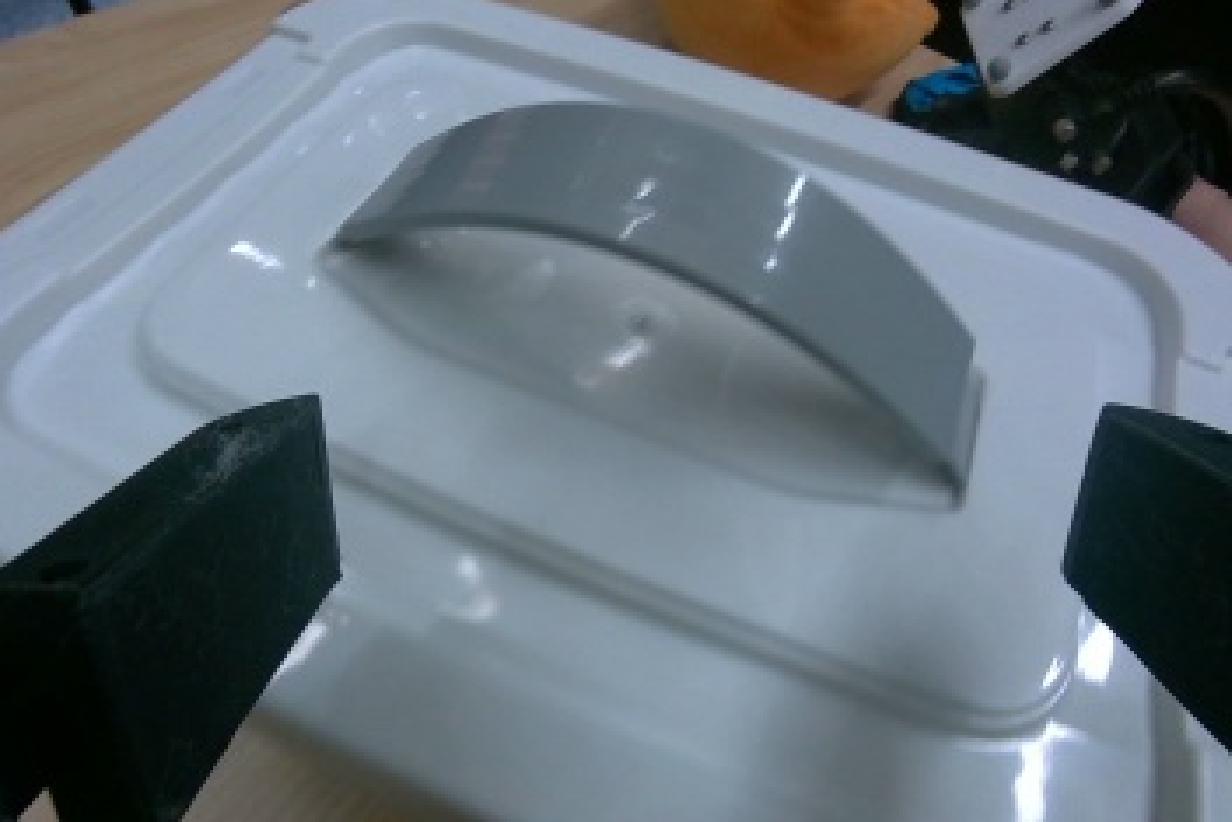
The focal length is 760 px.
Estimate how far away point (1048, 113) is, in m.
0.247
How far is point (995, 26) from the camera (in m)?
0.246
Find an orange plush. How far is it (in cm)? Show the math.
Position in the image: (817, 36)
Edges: (673, 40), (922, 40)
Apparent size = 922 − 673 = 249 px
Actual size ≈ 12.4 cm
Distance from the camera = focal length × actual size ÷ apparent size = 760 × 12.4 ÷ 249 = 37.8 cm
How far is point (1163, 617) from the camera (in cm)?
7.7
